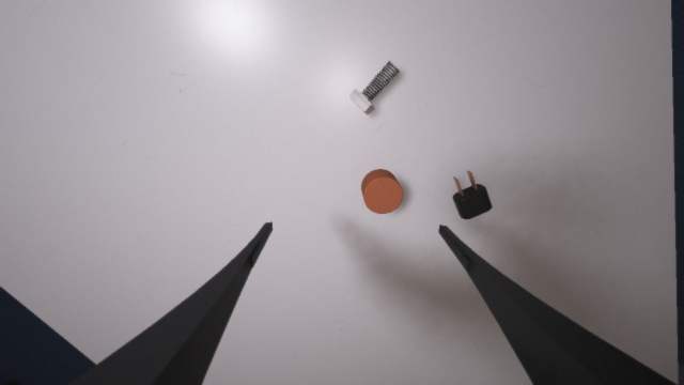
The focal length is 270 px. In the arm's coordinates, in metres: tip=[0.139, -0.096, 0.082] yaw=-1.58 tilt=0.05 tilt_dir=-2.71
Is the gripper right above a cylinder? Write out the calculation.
Cylinder: at (381, 191)
Going straight down, the gripper lands at: (348, 178)
Offset right in the image ≈ 0.027 m
Offset up in the image ≈ -0.003 m
Image right, in the arm's axes = (cos(yaw), sin(yaw)) = (cos(-1.58), sin(-1.58)) = (-0.009, -1.000)
Image up, in the arm's axes = (-sin(yaw), cos(yaw)) = (1.000, -0.009)
Move = offset right × image right + offset up × image up = 0.027 × (-0.009, -1.000) + (-0.003) × (1.000, -0.009) = (-0.003, -0.027) m
Goal = tip + move = (0.139, -0.096) + (-0.003, -0.027) = (0.136, -0.123) m
Length of the move = √((-0.003)² + (-0.027)²) = 0.027 m
Lined up (within 0.02 m)? 0.027 ≥ 0.02, so no
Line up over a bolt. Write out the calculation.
Bolt: at (374, 87)
Going straight down, the gripper lands at: (348, 178)
Offset right in the image ≈ 0.016 m
Offset up in the image ≈ 0.077 m
Image right, in the arm's axes = (cos(yaw), sin(yaw)) = (cos(-1.58), sin(-1.58)) = (-0.009, -1.000)
Image up, in the arm's axes = (-sin(yaw), cos(yaw)) = (1.000, -0.009)
Move = offset right × image right + offset up × image up = 0.016 × (-0.009, -1.000) + 0.077 × (1.000, -0.009) = (0.077, -0.017) m
Goal = tip + move = (0.139, -0.096) + (0.077, -0.017) = (0.216, -0.113) m
Length of the move = √(0.077² + (-0.017)²) = 0.079 m
Lined up before moving (within 0.02 m)? 0.079 ≥ 0.02, so no
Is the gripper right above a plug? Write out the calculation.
Plug: at (471, 199)
Going straight down, the gripper lands at: (348, 178)
Offset right in the image ≈ 0.108 m
Offset up in the image ≈ -0.012 m
Image right, in the arm's axes = (cos(yaw), sin(yaw)) = (cos(-1.58), sin(-1.58)) = (-0.009, -1.000)
Image up, in the arm's axes = (-sin(yaw), cos(yaw)) = (1.000, -0.009)
Move = offset right × image right + offset up × image up = 0.108 × (-0.009, -1.000) + (-0.012) × (1.000, -0.009) = (-0.013, -0.108) m
Goal = tip + move = (0.139, -0.096) + (-0.013, -0.108) = (0.126, -0.204) m
Length of the move = √((-0.013)² + (-0.108)²) = 0.109 m
Lined up (within 0.02 m)? 0.109 ≥ 0.02, so no
